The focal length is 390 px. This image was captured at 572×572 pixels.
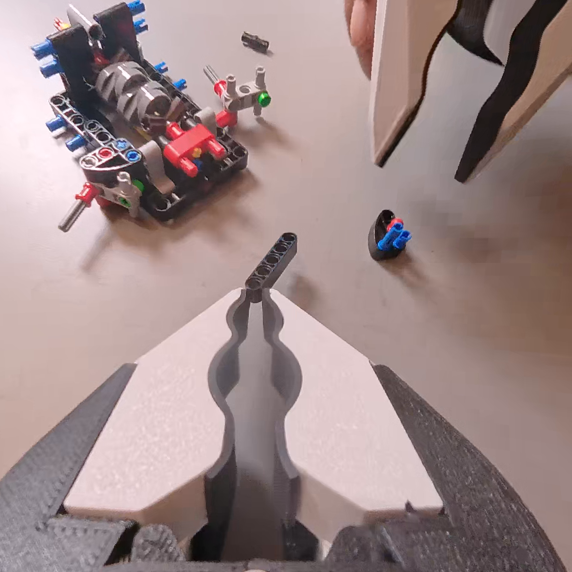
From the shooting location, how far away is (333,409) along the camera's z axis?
3.22 inches

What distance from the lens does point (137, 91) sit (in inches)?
6.91

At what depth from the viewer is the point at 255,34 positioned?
25.4 cm

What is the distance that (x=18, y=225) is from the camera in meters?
0.17

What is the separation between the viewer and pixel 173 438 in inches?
2.82

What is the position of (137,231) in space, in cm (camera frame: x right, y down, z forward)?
(-7.1, -2.4, 18.2)

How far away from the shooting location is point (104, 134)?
0.18 metres

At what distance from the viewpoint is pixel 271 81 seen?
0.24m

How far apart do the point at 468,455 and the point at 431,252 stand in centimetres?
14.8

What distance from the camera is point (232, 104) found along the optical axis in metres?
0.20

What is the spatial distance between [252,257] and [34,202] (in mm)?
104

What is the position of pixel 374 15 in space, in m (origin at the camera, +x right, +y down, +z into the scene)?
(0.030, -0.094, 0.152)

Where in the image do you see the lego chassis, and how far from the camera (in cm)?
(140, 117), 17.6 cm
